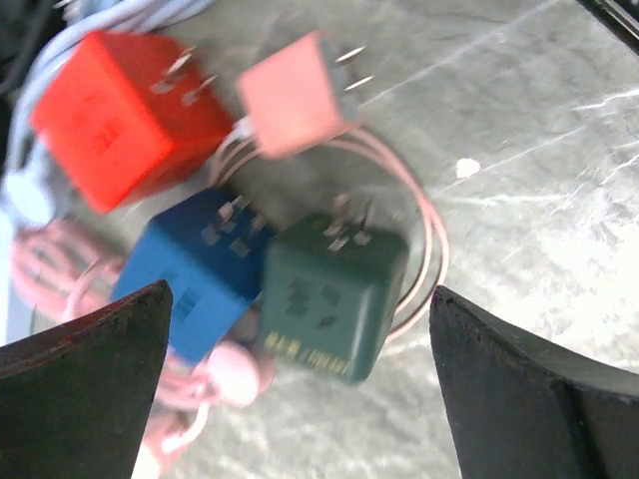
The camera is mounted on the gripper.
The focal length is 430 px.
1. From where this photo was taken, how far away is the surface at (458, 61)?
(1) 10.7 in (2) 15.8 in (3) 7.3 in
3
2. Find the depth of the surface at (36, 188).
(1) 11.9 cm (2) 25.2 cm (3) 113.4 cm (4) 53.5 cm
2
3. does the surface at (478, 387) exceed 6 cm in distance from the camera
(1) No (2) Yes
2
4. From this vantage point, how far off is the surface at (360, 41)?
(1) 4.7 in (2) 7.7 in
2
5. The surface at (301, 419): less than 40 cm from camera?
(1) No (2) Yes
2
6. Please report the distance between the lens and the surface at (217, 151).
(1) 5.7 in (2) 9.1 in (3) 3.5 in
2
